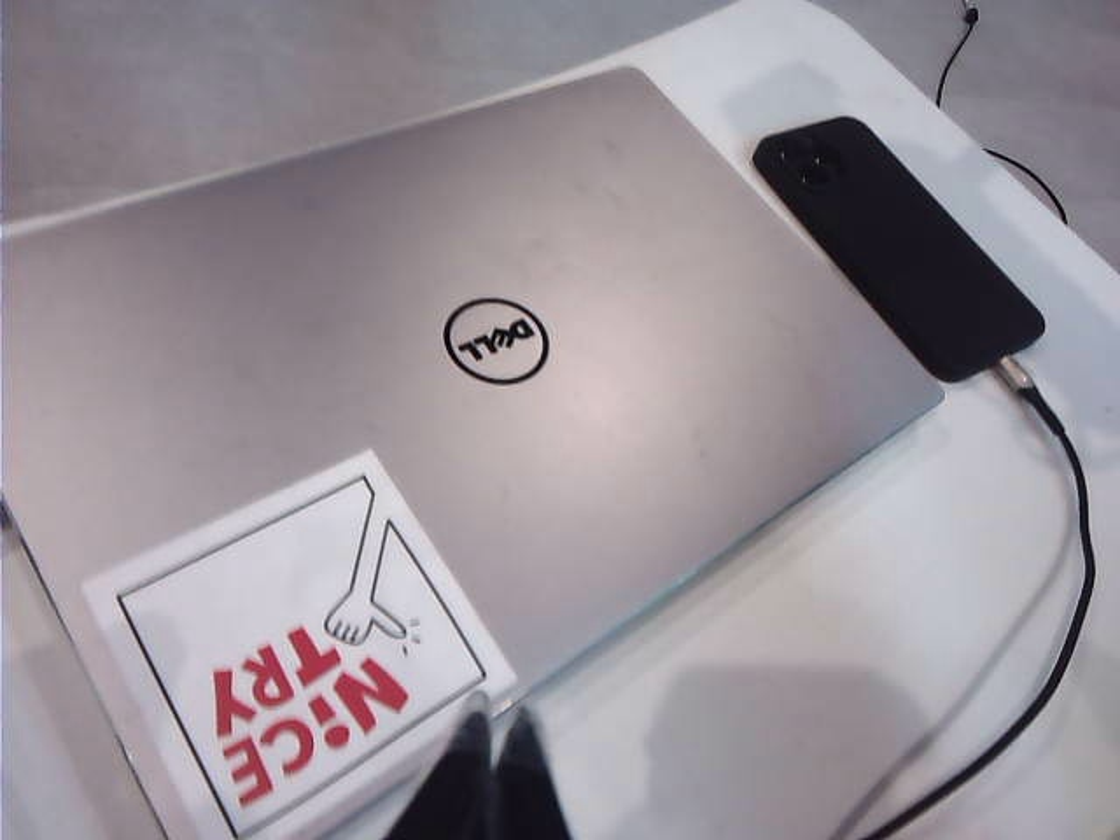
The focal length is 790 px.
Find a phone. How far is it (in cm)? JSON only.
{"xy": [893, 245], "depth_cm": 40.0}
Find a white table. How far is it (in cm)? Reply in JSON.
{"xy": [840, 665], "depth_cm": 28.7}
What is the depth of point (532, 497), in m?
0.274
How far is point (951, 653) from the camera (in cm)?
30.1
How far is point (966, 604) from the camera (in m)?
0.314
